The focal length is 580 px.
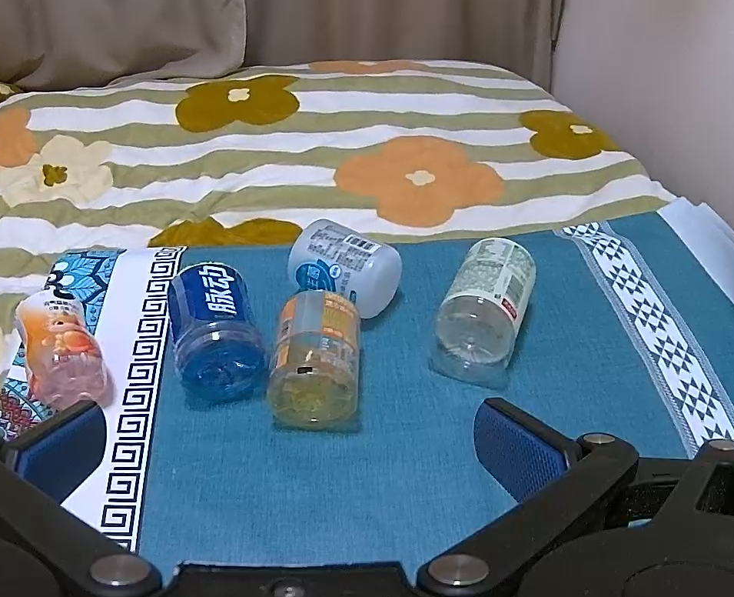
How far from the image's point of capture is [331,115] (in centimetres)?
110.3

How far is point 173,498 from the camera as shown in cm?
33.4

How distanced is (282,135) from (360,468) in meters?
0.817

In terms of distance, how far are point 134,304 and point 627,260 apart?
47.0cm

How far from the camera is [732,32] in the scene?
2.746 ft

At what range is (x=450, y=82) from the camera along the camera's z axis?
1266mm

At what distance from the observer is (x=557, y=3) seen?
1.363m

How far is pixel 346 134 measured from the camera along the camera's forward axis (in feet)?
3.480

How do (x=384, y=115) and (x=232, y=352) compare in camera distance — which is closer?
(x=232, y=352)

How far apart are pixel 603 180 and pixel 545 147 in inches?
6.60

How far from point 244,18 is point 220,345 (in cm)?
110.4

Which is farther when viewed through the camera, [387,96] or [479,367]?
[387,96]

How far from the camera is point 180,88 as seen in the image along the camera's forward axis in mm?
1191

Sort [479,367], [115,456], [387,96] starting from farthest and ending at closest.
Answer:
[387,96] > [479,367] > [115,456]

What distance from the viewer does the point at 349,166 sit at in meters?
0.986

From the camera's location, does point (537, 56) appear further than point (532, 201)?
Yes

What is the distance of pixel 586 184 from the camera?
95.0cm

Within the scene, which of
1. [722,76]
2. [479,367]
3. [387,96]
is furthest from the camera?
[387,96]

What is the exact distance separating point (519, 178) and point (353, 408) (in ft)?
2.404

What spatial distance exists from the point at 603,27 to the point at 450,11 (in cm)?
43.8

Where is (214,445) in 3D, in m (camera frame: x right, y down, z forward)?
(-0.100, 0.099, 0.366)

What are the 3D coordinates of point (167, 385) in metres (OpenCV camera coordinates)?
(-0.144, 0.064, 0.399)

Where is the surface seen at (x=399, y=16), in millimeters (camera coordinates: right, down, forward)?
(106, -760, 1430)
